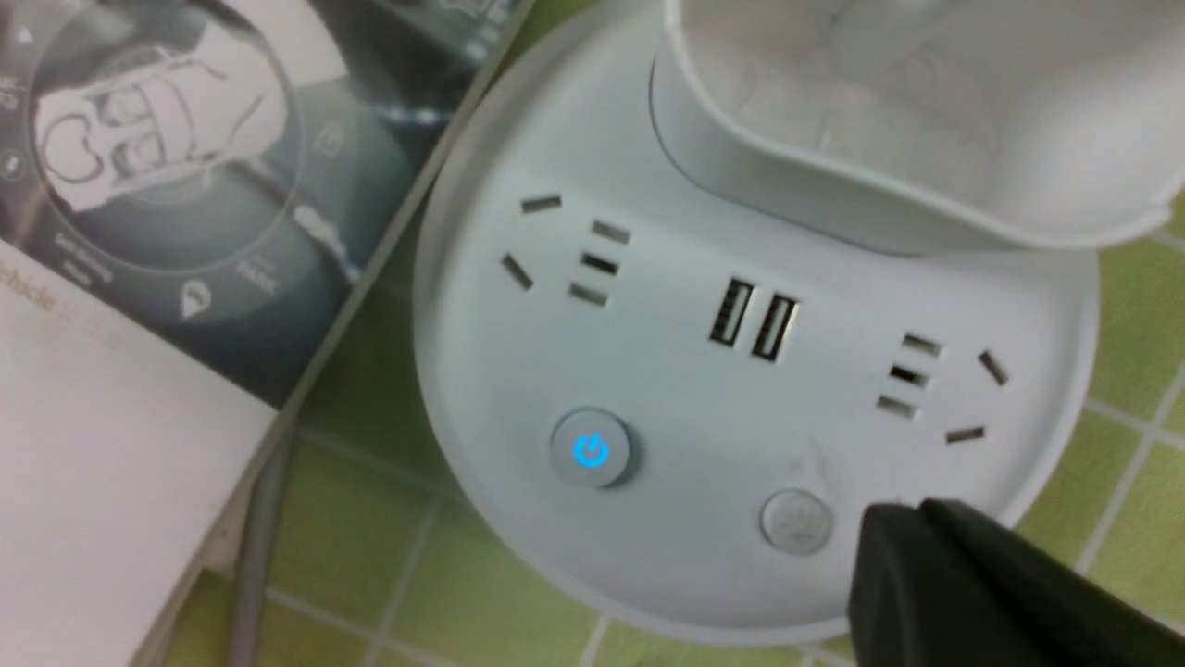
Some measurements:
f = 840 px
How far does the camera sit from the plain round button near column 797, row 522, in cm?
The depth is 18.9 centimeters.
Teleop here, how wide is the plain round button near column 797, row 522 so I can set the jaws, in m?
The plain round button near column 797, row 522: about 0.016 meters.
